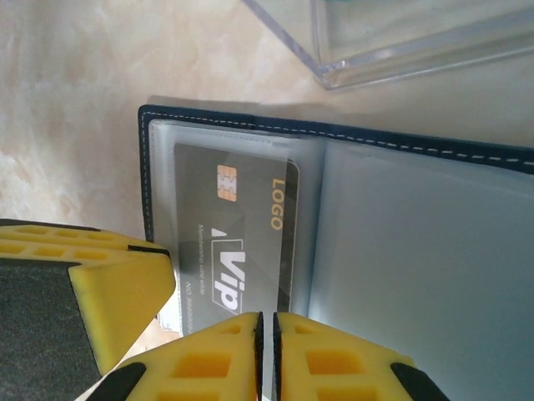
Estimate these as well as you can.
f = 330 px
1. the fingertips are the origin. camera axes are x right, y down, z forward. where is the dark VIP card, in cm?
[-1.0, -3.7, 1.0]
